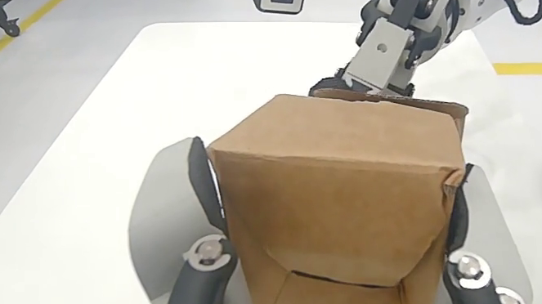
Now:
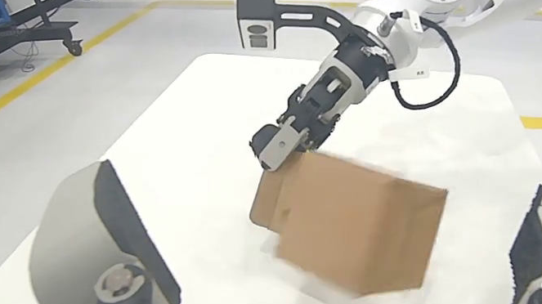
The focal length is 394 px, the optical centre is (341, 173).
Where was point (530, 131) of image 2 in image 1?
[502, 78]
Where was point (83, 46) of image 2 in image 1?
[20, 26]
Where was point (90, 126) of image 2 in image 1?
[39, 112]
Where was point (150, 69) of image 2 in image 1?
[98, 44]
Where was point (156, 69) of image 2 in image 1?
[104, 43]
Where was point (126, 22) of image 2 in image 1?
out of view
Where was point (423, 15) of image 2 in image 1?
moved
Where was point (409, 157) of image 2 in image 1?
hidden
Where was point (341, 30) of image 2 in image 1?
moved
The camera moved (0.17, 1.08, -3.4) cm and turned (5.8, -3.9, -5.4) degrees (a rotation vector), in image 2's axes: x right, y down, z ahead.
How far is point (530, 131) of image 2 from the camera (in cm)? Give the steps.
Same point in image 1: (502, 78)
Lens distortion: small
Corrected for the turn = (502, 78) rotated by (-5.8, 3.9, 5.4) degrees = (538, 134)
Parallax in x = 538 − 530 = 8 px, too small to triangulate
Depth ≈ 170.7 cm
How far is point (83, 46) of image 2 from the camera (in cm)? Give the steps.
Same point in image 1: (20, 26)
Lens distortion: too large to triangulate
Depth ≈ 241.7 cm
